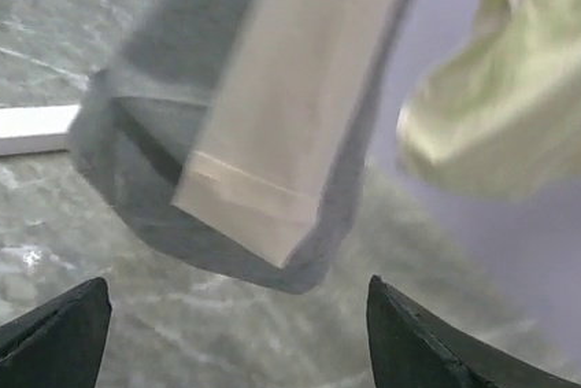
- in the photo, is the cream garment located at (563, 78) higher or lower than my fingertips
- higher
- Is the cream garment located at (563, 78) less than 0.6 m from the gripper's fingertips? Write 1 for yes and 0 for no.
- 1
